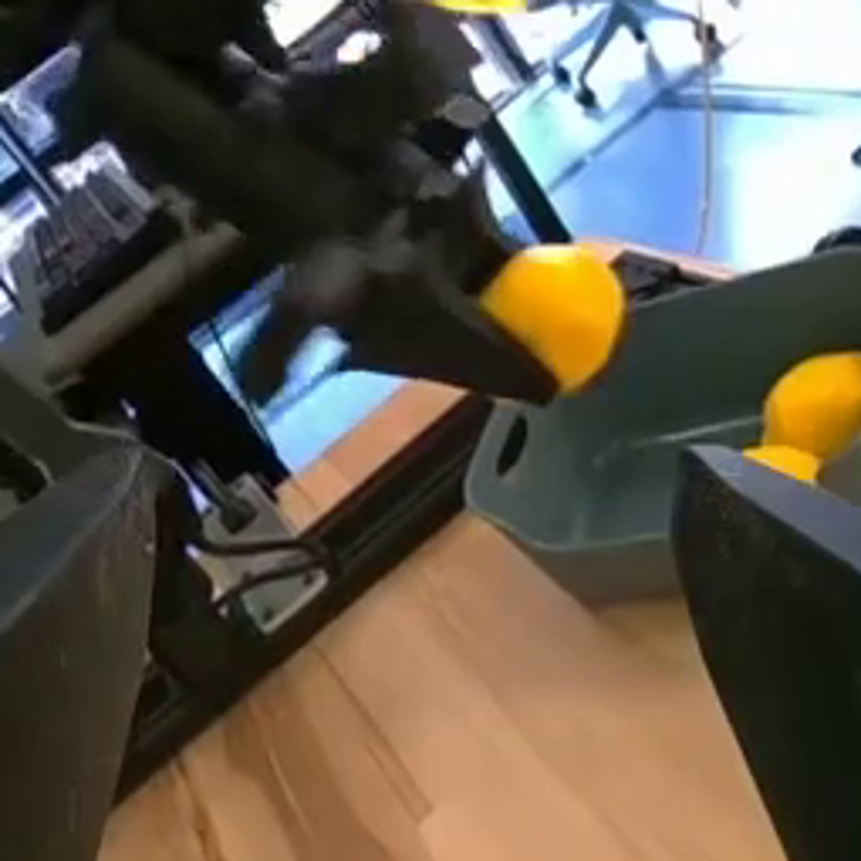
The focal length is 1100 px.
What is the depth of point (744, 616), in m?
0.090
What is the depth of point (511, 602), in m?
0.578
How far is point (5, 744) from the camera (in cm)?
6.7
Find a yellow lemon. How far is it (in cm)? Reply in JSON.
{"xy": [555, 298], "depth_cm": 39.4}
